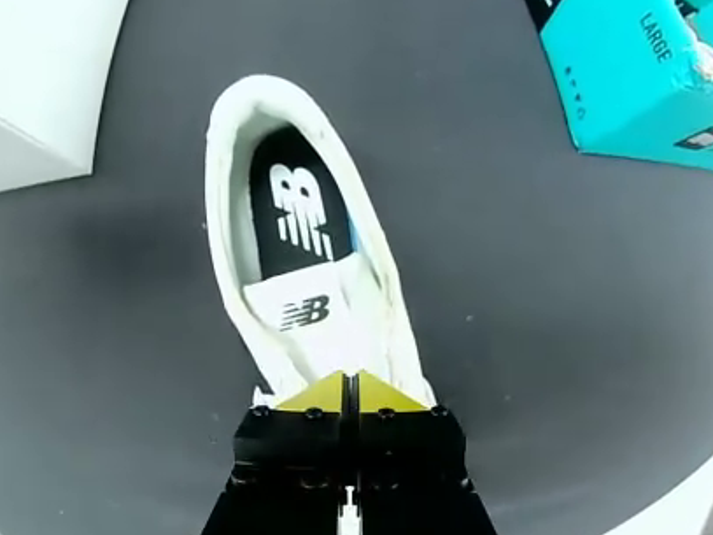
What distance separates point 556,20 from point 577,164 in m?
0.138

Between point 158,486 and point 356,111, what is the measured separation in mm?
332

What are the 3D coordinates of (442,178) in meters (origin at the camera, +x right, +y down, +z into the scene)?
(0.063, -0.065, 0.261)

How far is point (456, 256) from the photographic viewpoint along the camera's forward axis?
25.8 centimetres

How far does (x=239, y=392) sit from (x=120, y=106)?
0.246 metres

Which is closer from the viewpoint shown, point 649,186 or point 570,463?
point 570,463

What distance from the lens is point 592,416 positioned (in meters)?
0.263

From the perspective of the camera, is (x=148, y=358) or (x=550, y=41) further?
(x=550, y=41)

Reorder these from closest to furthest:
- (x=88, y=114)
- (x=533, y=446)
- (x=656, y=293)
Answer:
(x=88, y=114), (x=533, y=446), (x=656, y=293)

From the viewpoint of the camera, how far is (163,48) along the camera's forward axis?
24.7cm

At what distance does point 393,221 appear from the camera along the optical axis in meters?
0.255

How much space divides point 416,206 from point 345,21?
0.557ft

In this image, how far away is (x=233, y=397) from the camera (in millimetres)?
237

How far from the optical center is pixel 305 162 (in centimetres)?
20.1

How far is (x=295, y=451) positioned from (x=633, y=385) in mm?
351

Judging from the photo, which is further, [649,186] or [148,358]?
[649,186]

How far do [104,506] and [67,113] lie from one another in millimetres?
323

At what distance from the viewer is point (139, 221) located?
23.8cm

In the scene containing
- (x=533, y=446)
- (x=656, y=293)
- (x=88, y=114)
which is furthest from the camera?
(x=656, y=293)

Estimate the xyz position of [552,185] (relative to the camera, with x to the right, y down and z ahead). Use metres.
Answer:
(0.162, -0.065, 0.271)

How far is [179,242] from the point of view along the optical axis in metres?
0.240

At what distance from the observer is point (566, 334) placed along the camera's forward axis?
0.264 meters

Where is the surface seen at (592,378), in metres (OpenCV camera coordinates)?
(0.204, 0.099, 0.265)
